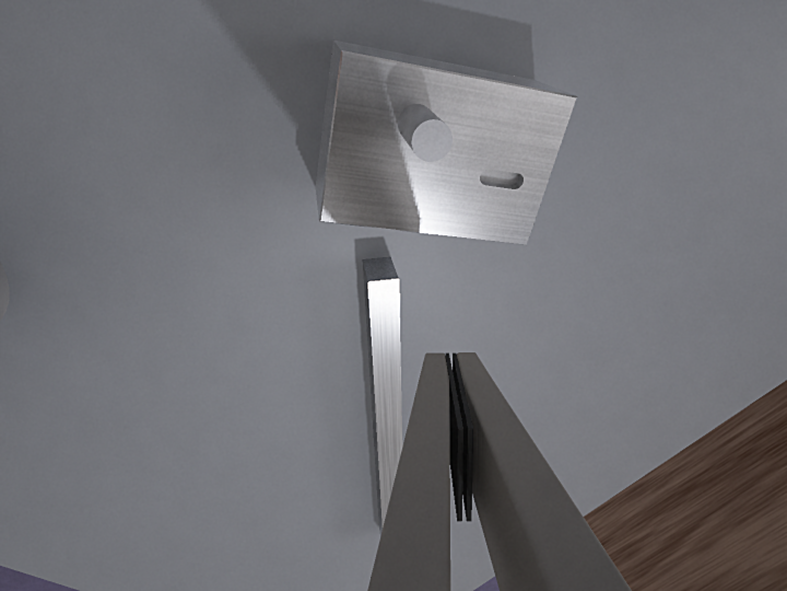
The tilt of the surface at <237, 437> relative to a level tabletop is 0°.
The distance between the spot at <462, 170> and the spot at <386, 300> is 6cm.
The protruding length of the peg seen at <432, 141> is 2cm.
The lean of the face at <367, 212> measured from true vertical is 90°.
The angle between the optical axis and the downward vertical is 32°.
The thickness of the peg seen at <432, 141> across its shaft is 1cm.
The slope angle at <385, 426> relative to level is 0°.
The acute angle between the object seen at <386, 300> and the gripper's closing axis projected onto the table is 90°.
